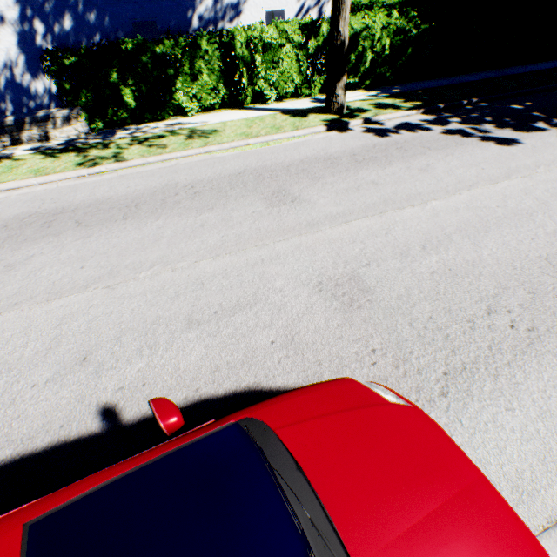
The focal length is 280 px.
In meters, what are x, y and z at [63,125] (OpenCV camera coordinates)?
(-6.48, -4.61, 8.41)

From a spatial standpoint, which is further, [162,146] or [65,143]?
[65,143]

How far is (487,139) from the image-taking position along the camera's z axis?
23.5ft

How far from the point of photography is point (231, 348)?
325cm

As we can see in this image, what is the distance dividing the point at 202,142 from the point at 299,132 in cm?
277

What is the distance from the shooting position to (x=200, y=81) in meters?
9.09

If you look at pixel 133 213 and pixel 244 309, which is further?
pixel 133 213

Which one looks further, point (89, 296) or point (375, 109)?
point (375, 109)

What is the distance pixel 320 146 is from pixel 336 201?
2.85 metres

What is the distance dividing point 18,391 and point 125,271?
1.89m

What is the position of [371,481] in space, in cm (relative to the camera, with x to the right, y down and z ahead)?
(49, 107, 146)

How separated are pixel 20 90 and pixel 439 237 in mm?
14546

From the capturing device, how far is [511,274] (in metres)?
3.85

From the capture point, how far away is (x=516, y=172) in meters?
5.86

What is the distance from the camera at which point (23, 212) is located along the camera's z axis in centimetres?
574

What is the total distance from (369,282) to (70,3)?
43.6 ft

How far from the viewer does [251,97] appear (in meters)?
10.0

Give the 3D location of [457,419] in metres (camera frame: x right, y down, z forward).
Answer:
(1.68, 1.33, 2.61)

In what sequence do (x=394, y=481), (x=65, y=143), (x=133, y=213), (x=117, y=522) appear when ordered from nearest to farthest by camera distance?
1. (x=117, y=522)
2. (x=394, y=481)
3. (x=133, y=213)
4. (x=65, y=143)

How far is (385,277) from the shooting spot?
3.93 m

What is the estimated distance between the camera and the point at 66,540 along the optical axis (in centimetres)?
104

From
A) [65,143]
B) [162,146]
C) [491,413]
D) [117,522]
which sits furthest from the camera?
[65,143]

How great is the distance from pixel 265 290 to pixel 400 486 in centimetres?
271
